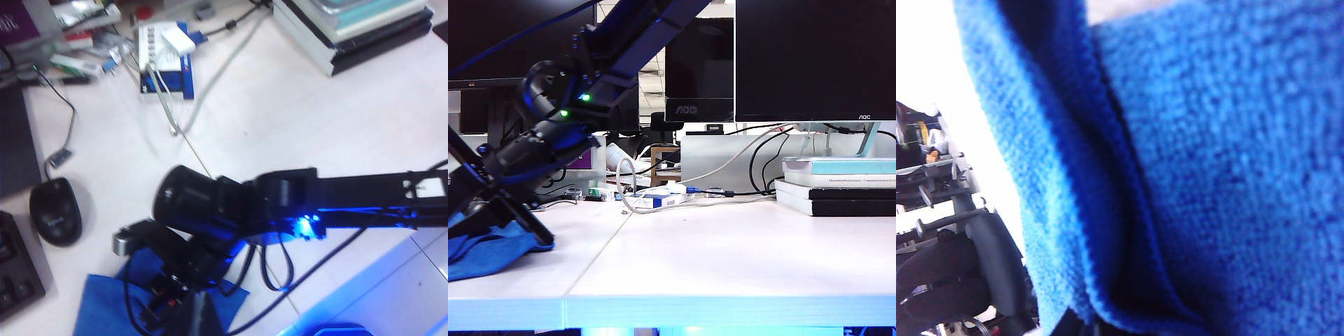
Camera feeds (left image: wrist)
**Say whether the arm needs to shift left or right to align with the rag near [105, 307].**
The rag near [105, 307] is positioned to the gripper's left.

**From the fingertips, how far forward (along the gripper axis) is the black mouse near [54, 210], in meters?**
Only counting the approach direction, the black mouse near [54, 210] is forward of the fingertip plane by 0.301 m.

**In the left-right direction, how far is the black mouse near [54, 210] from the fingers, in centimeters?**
Lining my fingers up with the black mouse near [54, 210] takes a sideways move of 24.3 cm to the left.

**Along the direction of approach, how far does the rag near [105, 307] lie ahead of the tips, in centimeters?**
The forward distance from the fingertips along the gripper's axis to the rag near [105, 307] is 20.7 cm.

